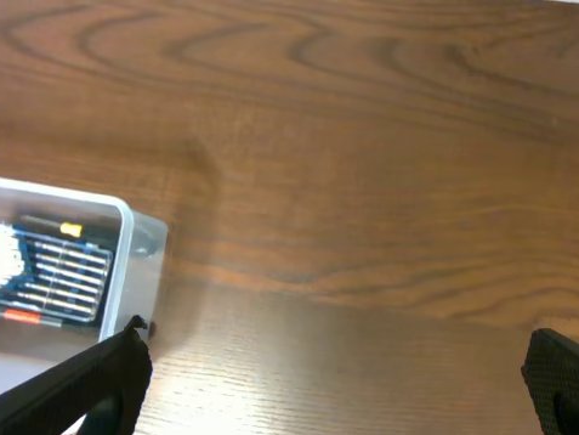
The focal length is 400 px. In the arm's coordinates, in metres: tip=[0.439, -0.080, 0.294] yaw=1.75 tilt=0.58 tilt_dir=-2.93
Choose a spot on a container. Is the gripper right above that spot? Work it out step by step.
Container: at (142, 249)
Going straight down, the gripper lands at: (342, 296)
Gap right in the image ~ -0.200 m
Gap up in the image ~ 0.045 m
Image right, in the arm's axes = (cos(yaw), sin(yaw)) = (cos(1.75), sin(1.75)) = (-0.178, 0.984)
Image up, in the arm's axes = (-sin(yaw), cos(yaw)) = (-0.984, -0.178)
Move = gap right * image right + gap up * image up = -0.200 * (-0.178, 0.984) + 0.045 * (-0.984, -0.178) = (-0.009, -0.205) m
New position = tip + move = (0.439, -0.080) + (-0.009, -0.205) = (0.430, -0.285) m
Distance to move = sqrt((-0.009)**2 + (-0.205)**2) = 0.205 m
Lined up (within 0.02 m)? 0.205 >= 0.02, so no
